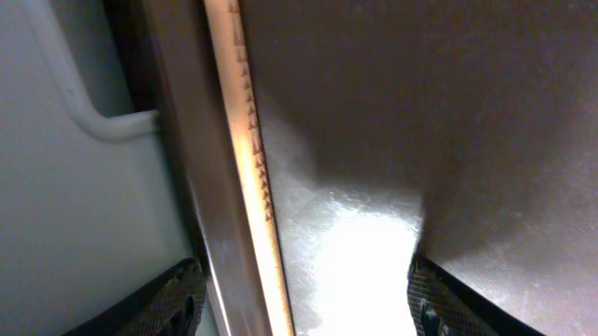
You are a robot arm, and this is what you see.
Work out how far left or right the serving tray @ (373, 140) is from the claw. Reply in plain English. In the left-right direction, the serving tray @ (373, 140) is displaced from the claw by 20mm to the right.
